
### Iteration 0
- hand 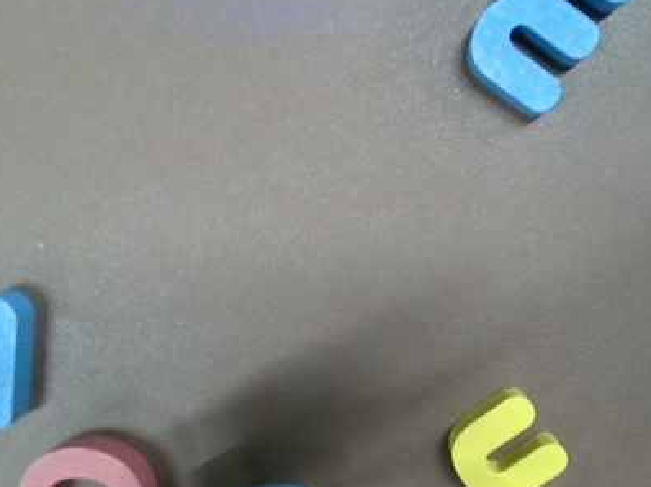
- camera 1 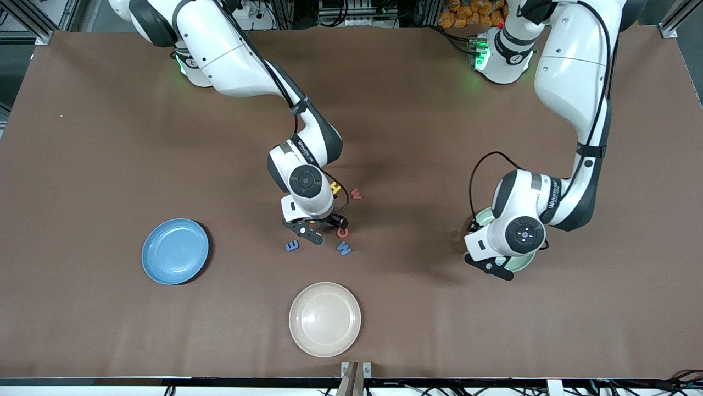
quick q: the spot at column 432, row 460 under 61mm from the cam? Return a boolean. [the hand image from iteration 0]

False


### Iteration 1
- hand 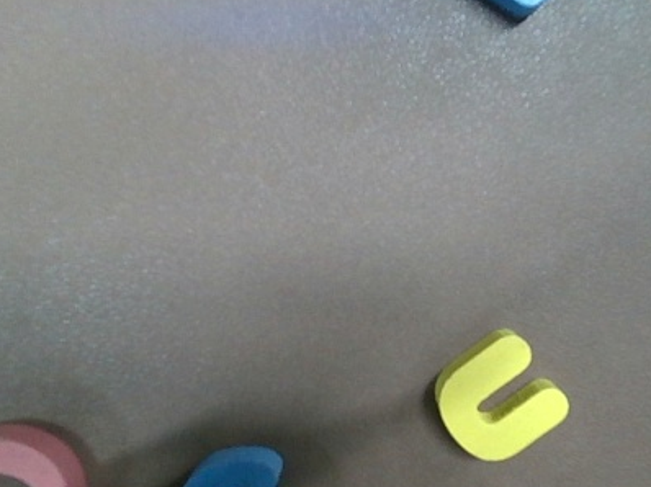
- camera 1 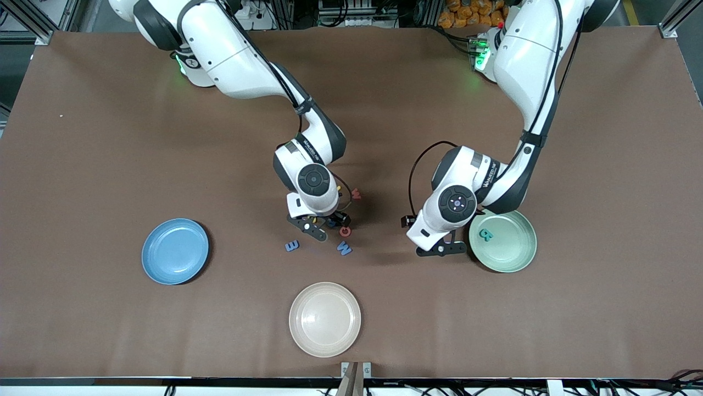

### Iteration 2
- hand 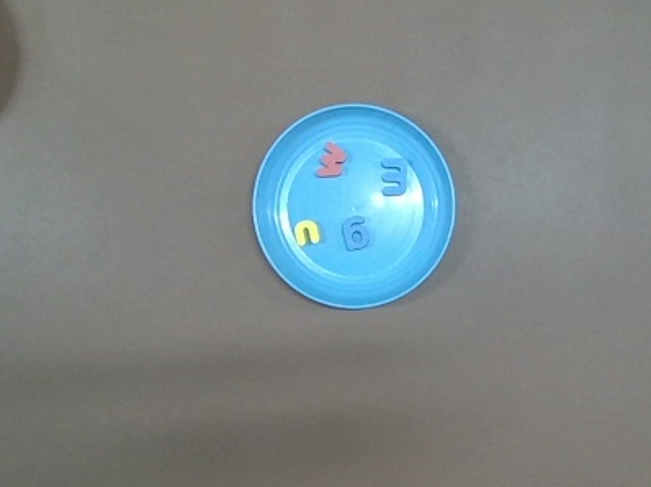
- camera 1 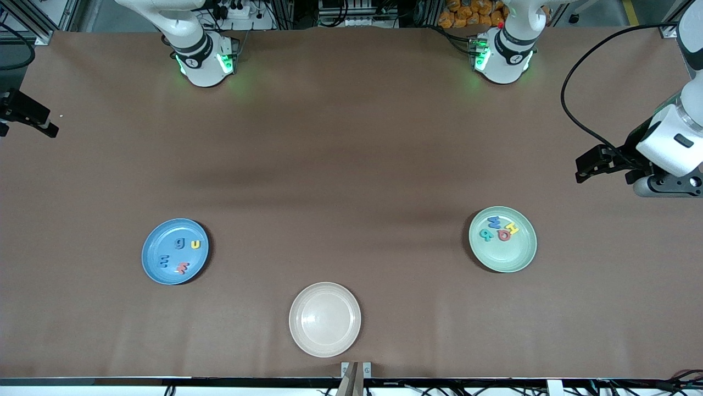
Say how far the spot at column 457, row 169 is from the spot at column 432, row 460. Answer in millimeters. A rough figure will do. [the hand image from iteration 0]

72mm

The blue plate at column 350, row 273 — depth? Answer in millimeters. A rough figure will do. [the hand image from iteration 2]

638mm

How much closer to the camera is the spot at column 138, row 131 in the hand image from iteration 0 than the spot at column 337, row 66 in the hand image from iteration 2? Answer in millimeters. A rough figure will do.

498mm

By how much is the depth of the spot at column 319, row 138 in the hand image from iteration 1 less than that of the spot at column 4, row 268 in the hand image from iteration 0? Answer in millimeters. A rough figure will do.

25mm

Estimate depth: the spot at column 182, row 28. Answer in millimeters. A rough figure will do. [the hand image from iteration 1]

132mm

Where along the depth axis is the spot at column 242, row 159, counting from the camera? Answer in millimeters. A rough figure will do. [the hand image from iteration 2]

661mm

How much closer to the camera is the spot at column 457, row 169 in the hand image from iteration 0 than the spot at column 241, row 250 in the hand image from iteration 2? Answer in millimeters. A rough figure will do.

514mm

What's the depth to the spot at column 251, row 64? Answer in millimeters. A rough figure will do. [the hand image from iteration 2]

661mm

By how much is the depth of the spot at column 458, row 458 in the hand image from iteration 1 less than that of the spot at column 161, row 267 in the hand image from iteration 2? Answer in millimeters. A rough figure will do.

534mm

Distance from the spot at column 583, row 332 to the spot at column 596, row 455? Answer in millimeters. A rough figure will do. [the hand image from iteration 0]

32mm

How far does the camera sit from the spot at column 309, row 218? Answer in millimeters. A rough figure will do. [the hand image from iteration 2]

645mm

